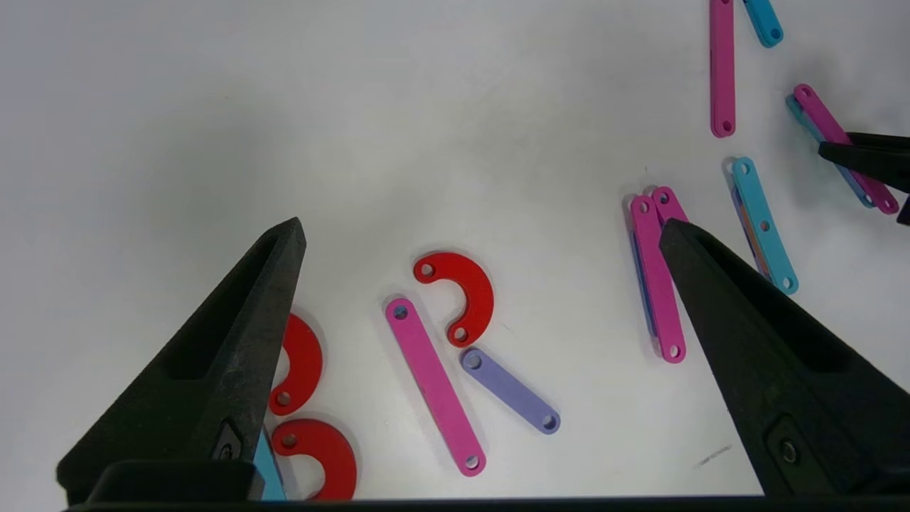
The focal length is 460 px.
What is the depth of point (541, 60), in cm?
35.7
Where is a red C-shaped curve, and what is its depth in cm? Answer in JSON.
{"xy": [441, 265], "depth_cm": 32.3}
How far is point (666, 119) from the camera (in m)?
0.375
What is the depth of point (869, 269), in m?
0.404
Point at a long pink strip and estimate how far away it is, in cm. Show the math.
Pixel: (658, 281)
Edge pixels: (640, 195), (674, 362)
Size in the image = √((674 − 640)² + (362 − 195)²) = 170 px
Physical size ≈ 13.1 cm
Depth = focal length × physical size / size in the image = 460 × 13.1 / 170 = 35.4 cm
